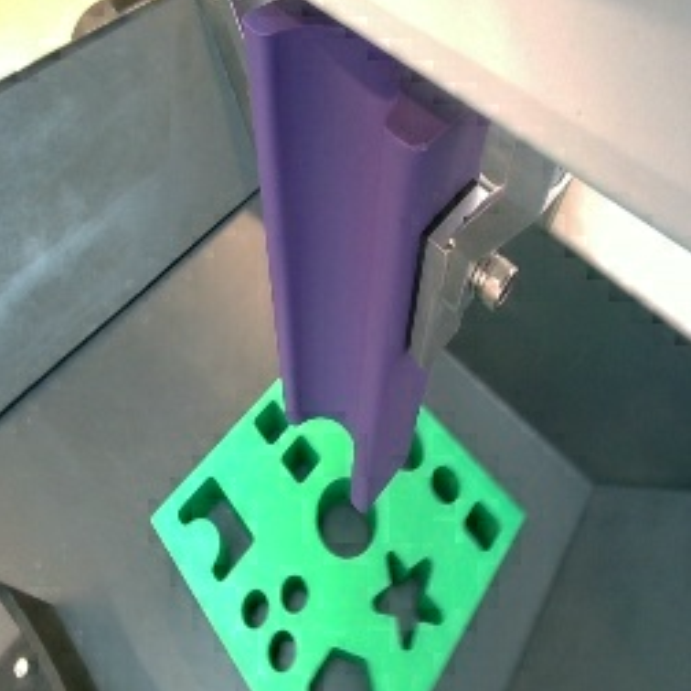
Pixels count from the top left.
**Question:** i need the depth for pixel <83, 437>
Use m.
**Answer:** Maybe 0.436 meters.

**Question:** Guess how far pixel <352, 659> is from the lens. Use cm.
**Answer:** It's 34.0 centimeters away.

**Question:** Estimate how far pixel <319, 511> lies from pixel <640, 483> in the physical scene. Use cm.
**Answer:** About 29.9 centimeters, straight-line.

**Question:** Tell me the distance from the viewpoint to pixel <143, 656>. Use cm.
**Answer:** Depth: 35.8 centimeters.

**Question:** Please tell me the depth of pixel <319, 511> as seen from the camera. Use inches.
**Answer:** It's roughly 14.9 inches from the lens.

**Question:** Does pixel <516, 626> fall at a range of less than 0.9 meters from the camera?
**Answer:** Yes

